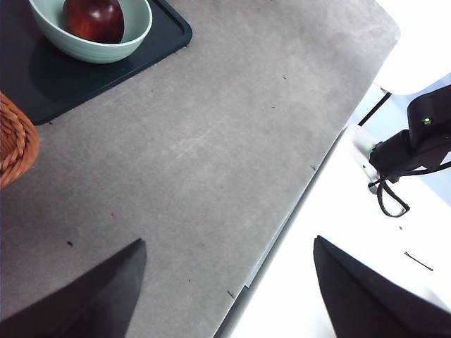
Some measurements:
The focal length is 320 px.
Aligning with the dark tray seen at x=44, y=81. Lateral correction? Vertical correction?

left: 0.192 m, up: 0.040 m

Is the bowl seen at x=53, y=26 beyond where the jaws end up after a 0.5 m advance along their pointing direction?

no

Estimate the camera's range to the dark tray.

0.331 m

Right or left: which way to slide the gripper toward the bowl?

left

In the wrist cam, what up/down offset separates the end effector's pointing axis from the bowl?

up: 0.092 m

